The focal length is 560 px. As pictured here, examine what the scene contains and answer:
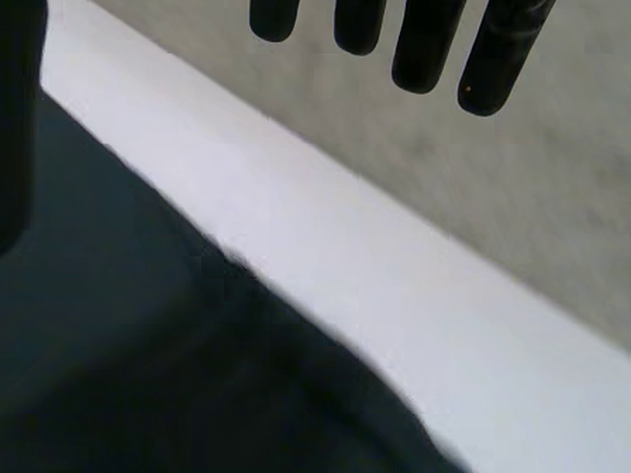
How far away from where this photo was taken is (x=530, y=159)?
63.6 cm

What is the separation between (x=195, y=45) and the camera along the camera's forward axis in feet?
2.438

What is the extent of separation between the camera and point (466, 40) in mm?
624

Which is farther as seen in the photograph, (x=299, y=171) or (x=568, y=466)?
(x=299, y=171)

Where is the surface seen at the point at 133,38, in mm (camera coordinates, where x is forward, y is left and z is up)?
(728, 250, 271)

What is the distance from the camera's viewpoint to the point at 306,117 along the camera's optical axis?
0.715 meters

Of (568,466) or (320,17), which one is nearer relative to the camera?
(568,466)

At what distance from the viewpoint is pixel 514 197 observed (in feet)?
2.137

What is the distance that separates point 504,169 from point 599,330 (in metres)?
0.208

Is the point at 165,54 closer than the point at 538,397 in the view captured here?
No

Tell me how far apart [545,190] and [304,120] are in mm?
297

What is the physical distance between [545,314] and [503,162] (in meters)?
0.173

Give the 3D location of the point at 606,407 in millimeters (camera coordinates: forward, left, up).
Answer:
(539, -264, -156)

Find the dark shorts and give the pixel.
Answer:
(100, 408)

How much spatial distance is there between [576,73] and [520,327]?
0.272m

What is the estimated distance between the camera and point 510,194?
0.652 meters

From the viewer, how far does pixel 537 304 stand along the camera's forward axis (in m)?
0.642

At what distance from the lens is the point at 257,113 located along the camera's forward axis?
2.312 ft
